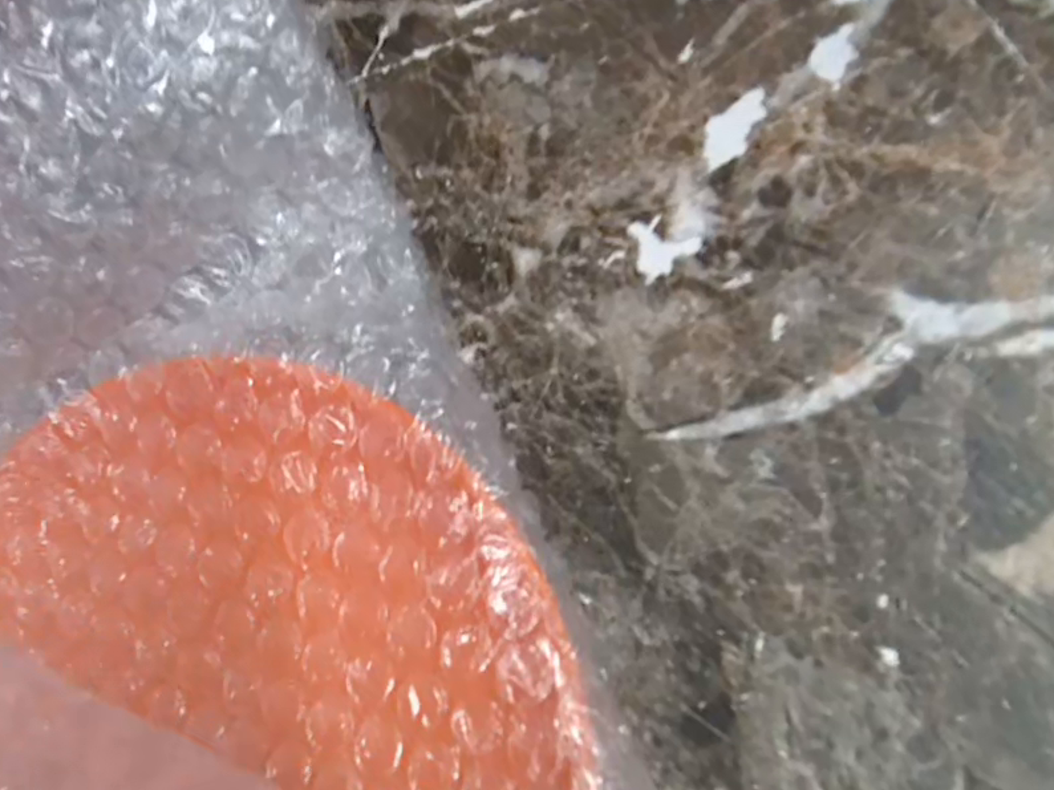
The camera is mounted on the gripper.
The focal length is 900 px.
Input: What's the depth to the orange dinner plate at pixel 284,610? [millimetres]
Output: 158mm from the camera.
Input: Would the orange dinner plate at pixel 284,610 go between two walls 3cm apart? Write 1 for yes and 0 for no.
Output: 0
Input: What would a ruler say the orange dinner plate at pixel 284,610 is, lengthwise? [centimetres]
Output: Maybe 11.9cm.
